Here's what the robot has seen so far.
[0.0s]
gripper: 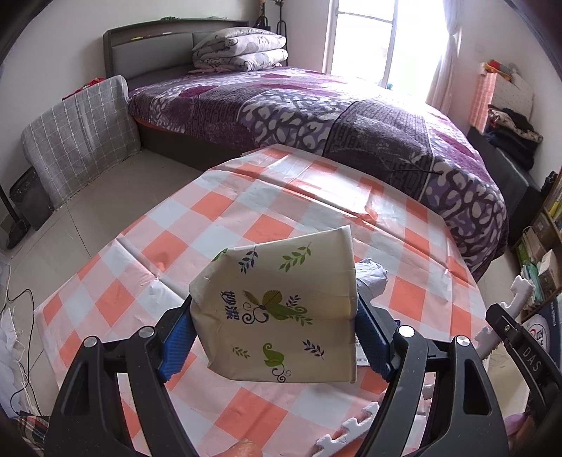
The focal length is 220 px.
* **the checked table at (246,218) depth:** 33 centimetres
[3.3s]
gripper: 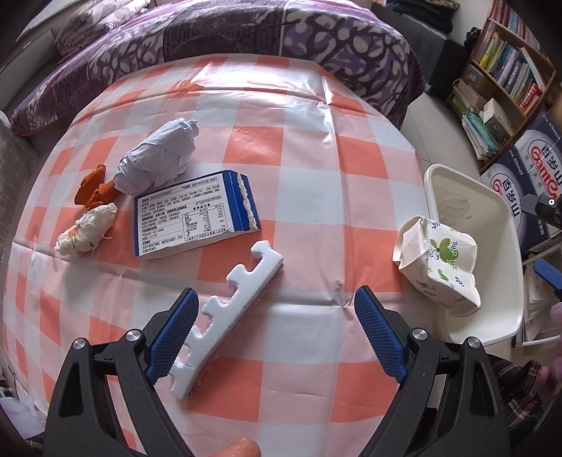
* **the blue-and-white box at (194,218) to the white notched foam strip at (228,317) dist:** 8 centimetres
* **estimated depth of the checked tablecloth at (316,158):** 20 centimetres
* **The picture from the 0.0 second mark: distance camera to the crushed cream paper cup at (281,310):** 10 centimetres
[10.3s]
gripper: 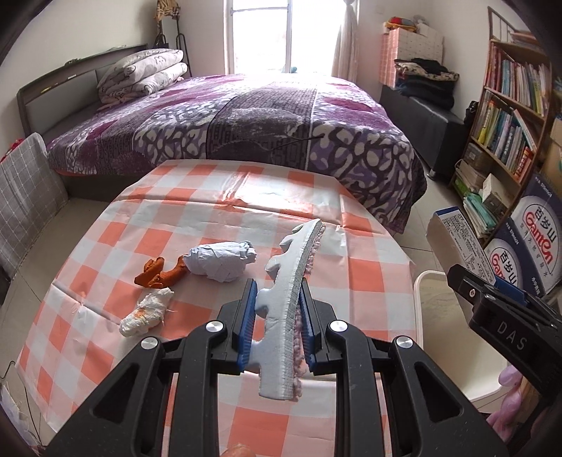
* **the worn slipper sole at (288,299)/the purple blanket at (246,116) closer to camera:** the worn slipper sole
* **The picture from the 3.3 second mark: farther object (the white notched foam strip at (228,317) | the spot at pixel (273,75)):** the spot at pixel (273,75)
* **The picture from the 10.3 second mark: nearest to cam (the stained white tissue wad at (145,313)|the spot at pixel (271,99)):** the stained white tissue wad at (145,313)
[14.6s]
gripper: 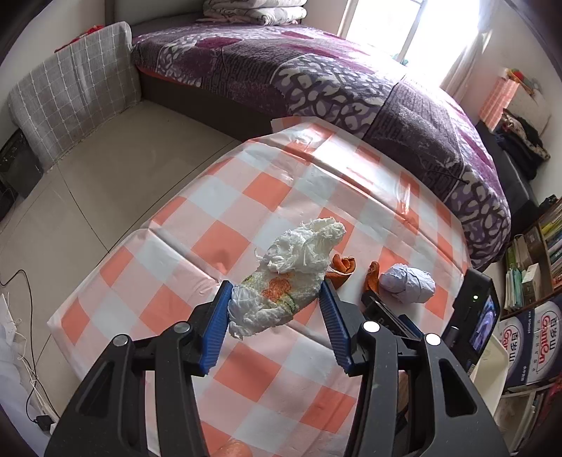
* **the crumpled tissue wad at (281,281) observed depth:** 11 centimetres
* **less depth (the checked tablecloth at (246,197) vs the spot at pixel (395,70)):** the checked tablecloth at (246,197)
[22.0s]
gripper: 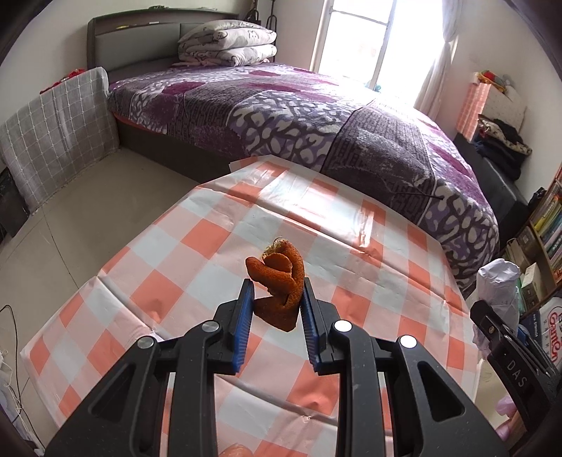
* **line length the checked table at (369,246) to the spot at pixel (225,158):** 47 centimetres
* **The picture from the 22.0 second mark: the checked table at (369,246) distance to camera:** 33 centimetres
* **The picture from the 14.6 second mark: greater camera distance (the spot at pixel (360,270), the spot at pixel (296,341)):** the spot at pixel (360,270)
